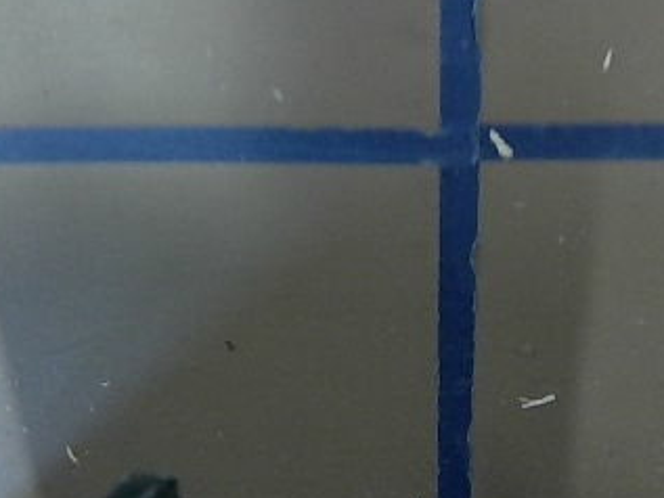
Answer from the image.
(1) How far from the camera would you say the spot at pixel (239, 164) is?
A) 11.7 centimeters B) 52.3 centimeters C) 5.5 centimeters D) 24.8 centimeters
Solution: D
(2) What's the as-the-crow-flies distance from the spot at pixel (275, 277) to the spot at pixel (302, 120)?
A) 6.5 centimeters B) 4.5 centimeters C) 9.2 centimeters
Solution: B
(3) How much distance separates the camera from the spot at pixel (564, 201)?
A) 36.9 centimeters B) 24.3 centimeters C) 85.6 centimeters D) 56.2 centimeters
Solution: B
(4) From the spot at pixel (403, 235), how far is the spot at pixel (239, 164)?
A) 17.8 centimeters B) 9.0 centimeters C) 4.5 centimeters
Solution: C
(5) Estimate the distance between the camera and the spot at pixel (403, 235).
A) 25.2 centimeters B) 17.0 centimeters C) 7.7 centimeters D) 11.5 centimeters
Solution: A
(6) Find the distance between the spot at pixel (474, 118) and the camera.
A) 85.9 centimeters B) 55.8 centimeters C) 36.2 centimeters D) 23.5 centimeters
Solution: D
